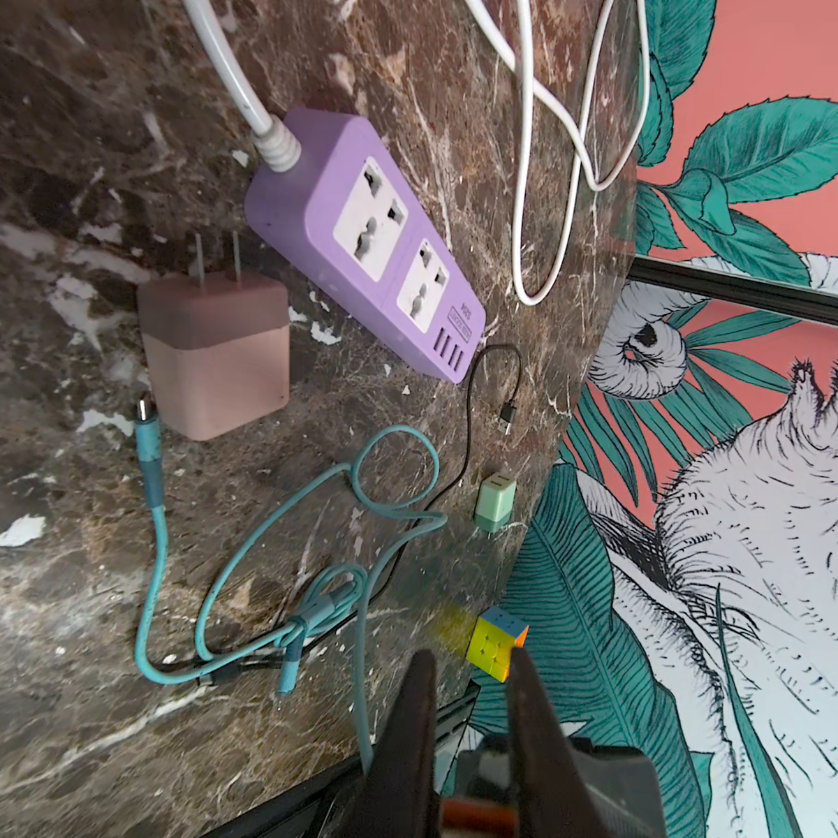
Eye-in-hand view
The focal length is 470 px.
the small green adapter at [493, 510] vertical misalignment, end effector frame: Down: 21.3 centimeters.
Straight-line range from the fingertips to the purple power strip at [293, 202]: 14.7 centimeters.
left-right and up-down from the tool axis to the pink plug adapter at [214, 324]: Left: 7.9 centimeters, up: 4.3 centimeters.
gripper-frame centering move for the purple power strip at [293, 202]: Left: 6.0 centimeters, up: 7.4 centimeters.
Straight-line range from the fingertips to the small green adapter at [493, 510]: 38.1 centimeters.
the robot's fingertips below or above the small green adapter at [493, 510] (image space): Below.
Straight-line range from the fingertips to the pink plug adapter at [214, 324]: 12.0 centimeters.
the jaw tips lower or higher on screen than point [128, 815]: Higher.
